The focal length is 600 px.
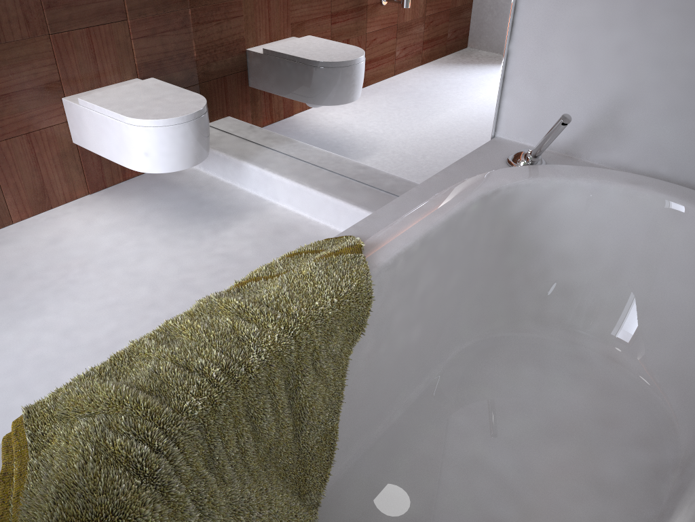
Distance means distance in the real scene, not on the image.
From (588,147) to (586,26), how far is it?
330 mm

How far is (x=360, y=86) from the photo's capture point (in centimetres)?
213

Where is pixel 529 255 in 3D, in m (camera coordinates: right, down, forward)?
(0.50, -0.02, 1.66)

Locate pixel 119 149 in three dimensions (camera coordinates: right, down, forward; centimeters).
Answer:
(-81, -39, 213)

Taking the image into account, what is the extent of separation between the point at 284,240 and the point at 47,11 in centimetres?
114

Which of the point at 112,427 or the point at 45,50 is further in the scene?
the point at 45,50

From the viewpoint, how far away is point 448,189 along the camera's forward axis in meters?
1.51

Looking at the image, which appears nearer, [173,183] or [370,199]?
[370,199]

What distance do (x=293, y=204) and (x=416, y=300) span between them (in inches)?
43.6

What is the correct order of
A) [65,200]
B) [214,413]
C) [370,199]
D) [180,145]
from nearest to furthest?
[214,413], [180,145], [370,199], [65,200]

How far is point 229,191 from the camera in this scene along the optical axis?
2.53 metres

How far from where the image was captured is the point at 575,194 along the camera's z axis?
5.22 ft

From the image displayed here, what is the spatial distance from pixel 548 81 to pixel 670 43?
1.07ft

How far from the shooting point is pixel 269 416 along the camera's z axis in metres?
1.00

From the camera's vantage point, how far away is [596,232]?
5.29 feet

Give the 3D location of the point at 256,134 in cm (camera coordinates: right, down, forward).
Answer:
(-39, -54, 260)

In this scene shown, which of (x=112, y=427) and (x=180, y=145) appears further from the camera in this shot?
(x=180, y=145)

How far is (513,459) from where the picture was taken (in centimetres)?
133

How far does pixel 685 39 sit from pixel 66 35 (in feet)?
6.52

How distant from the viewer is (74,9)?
216cm

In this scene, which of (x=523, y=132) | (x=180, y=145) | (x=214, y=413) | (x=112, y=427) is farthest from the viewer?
(x=180, y=145)

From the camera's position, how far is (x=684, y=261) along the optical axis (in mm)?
1495

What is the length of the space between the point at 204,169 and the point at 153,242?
1.96 feet
